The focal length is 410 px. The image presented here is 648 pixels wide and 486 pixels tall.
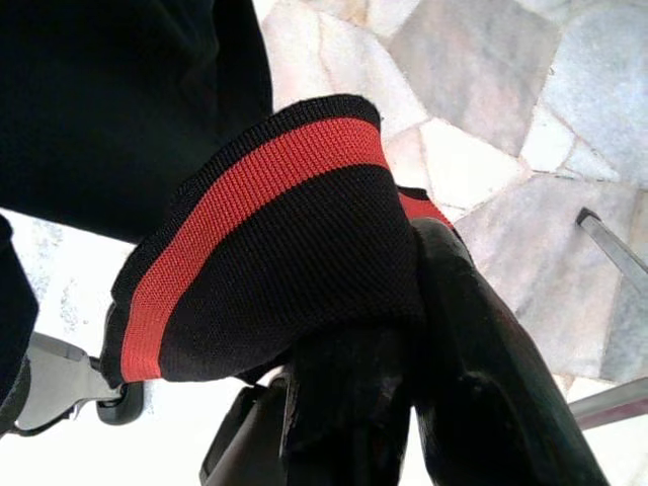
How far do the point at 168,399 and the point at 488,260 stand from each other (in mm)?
573

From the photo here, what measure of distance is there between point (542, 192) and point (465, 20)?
0.34 meters

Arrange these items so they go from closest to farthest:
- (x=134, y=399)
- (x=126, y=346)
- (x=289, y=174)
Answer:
(x=289, y=174) → (x=126, y=346) → (x=134, y=399)

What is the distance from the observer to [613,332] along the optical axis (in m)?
0.68

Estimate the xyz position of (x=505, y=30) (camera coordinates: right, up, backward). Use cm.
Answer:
(32.4, 37.7, -74.1)

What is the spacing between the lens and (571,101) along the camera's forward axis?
723 millimetres

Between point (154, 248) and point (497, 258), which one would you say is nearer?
point (154, 248)

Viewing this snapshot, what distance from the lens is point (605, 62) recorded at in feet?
2.40

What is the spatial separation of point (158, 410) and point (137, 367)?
656 mm

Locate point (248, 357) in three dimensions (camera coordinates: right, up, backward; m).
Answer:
(-0.013, -0.020, -0.071)

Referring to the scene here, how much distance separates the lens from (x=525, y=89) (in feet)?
2.38

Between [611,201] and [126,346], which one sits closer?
[126,346]

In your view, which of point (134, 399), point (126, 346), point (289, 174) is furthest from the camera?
point (134, 399)

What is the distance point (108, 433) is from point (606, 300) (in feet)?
2.77

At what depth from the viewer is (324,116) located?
0.07 meters

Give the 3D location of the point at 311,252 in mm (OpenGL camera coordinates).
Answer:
(-2, -2, -60)

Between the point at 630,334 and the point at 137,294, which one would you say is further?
the point at 630,334

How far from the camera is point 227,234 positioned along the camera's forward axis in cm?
6.9

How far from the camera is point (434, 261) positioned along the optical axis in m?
0.07

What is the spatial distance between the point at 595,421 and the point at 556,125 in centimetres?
50.6

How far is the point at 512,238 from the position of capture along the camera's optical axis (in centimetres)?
69.4

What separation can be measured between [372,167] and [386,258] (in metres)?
0.02

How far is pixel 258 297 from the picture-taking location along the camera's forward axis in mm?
65
